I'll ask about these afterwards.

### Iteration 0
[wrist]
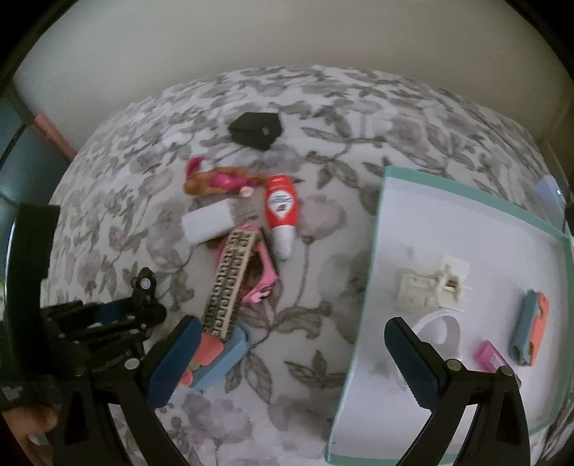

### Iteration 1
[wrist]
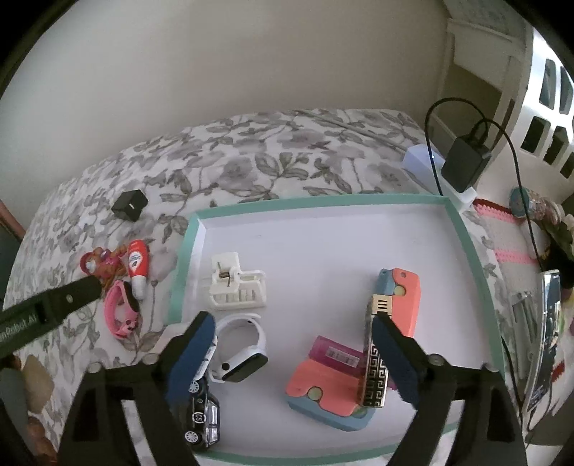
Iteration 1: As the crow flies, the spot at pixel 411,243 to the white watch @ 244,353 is 19.5 centimetres.
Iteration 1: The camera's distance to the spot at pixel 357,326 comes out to 17.6 centimetres.
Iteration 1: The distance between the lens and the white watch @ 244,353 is 14.2 centimetres.
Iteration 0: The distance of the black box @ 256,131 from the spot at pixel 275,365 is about 22.4 centimetres.
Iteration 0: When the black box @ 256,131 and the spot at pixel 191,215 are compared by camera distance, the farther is the black box @ 256,131.
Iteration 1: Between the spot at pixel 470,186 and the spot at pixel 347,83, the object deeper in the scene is the spot at pixel 347,83.
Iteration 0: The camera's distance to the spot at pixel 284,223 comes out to 17.5 centimetres.
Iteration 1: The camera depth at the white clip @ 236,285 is 15.8 centimetres.
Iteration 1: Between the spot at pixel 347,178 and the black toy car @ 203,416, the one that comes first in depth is the black toy car @ 203,416.
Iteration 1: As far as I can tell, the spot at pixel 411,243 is 21.2 centimetres from the camera.
